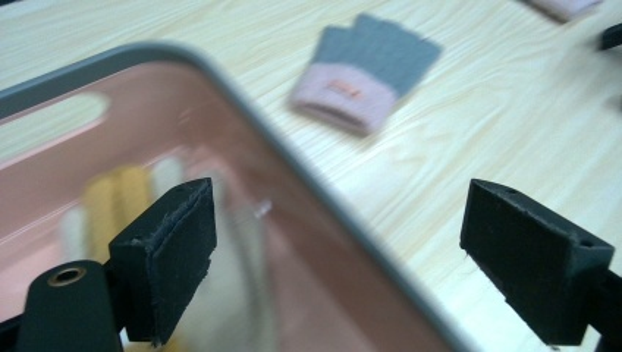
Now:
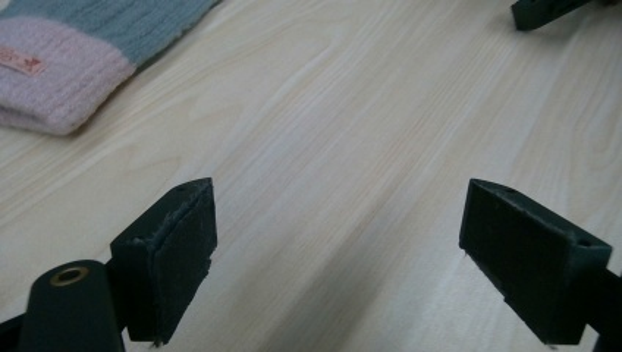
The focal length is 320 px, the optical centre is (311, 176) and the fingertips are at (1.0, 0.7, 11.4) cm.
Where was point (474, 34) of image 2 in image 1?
[595, 110]
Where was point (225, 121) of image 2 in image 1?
[444, 142]
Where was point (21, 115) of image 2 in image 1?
[347, 120]
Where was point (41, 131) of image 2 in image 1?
[354, 129]
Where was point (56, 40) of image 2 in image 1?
[363, 81]
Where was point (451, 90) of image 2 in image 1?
[579, 146]
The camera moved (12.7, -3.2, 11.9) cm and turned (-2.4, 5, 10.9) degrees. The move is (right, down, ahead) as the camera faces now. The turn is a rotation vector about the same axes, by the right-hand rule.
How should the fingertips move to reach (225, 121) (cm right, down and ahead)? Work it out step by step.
Same point in image 1: (444, 142)
Lens distortion: small
With the camera's turn undone = (444, 142) rotated by (2.4, -5, -10.9) degrees = (404, 108)
Disparity in x = 404 - 225 = 179 px
Pixels from centre = 404 - 311 = 93 px
Depth = (focal length · move right - pixels from centre · move ahead) / disparity = (320 · 12.7 - 93 · 11.9) / 179 = (4064 - 1106.7) / 179 = 2957.3 / 179 = 16.5 cm
Right of the camera = (x - centre x) · depth / focal length = (225 - 311) · 16.5 / 320 = -4.4 cm
Down from the camera = (y - centre y) · depth / focal length = (121 - 176) · 16.5 / 320 = -2.8 cm
Offset = (right, down, depth) - fingertips = (-4.4, -2.8, 16.5) - (1.0, 0.7, 11.4) = (-5.4, -3.5, 5.1) cm
Would the fingertips close on that exact spot? no
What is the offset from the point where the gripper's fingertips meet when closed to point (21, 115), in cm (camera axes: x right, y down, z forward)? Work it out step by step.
Same point in image 1: (347, 120)
Lens distortion: small
With the camera's turn undone = (347, 120) rotated by (2.4, -5, -10.9) degrees = (307, 103)
Disparity in x = 307 - 21 = 286 px
Pixels from centre = 307 - 311 = -4 px
Depth = (focal length · move right - pixels from centre · move ahead) / disparity = (320 · 12.7 - (-4) · 11.9) / 286 = (4064 - (-47.6)) / 286 = 4111.6 / 286 = 14.4 cm
Right of the camera ≈ -13.2 cm
Down from the camera ≈ -2.8 cm
Offset = (right, down, depth) - fingertips = (-13.2, -2.8, 14.4) - (1.0, 0.7, 11.4) = (-14.2, -3.5, 3.0) cm
Would the fingertips close on that exact spot? no
